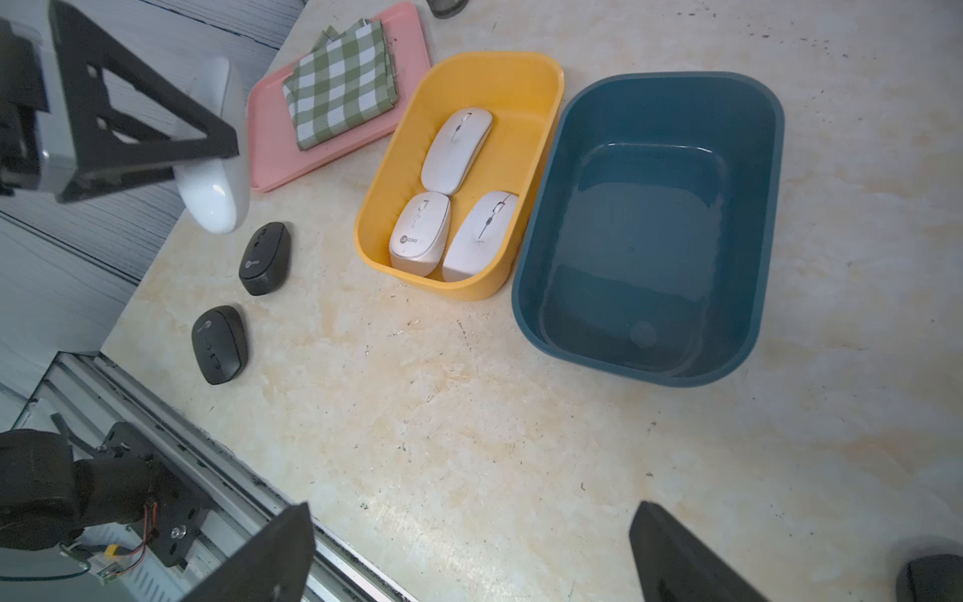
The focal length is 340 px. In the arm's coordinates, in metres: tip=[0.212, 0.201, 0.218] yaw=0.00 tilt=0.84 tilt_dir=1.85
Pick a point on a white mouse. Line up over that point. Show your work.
White mouse: at (216, 201)
Spot straight below the gripper: (548, 465)
Gap right in the image ≈ -0.183 m
Gap up in the image ≈ 0.151 m
Image right, in the arm's axes = (cos(yaw), sin(yaw)) = (cos(0.00), sin(0.00)) = (1.000, 0.000)
Image up, in the arm's axes = (-sin(yaw), cos(yaw)) = (0.000, 1.000)
Move = gap right · image right + gap up · image up = -0.183 · (1.000, 0.000) + 0.151 · (0.000, 1.000) = (-0.183, 0.151) m
New position = tip + move = (0.212, 0.201) + (-0.183, 0.151) = (0.029, 0.352) m
Length of the move = √((-0.183)² + 0.151²) = 0.237 m
Lined up before the move (within 0.02 m)? 0.237 ≥ 0.02, so no
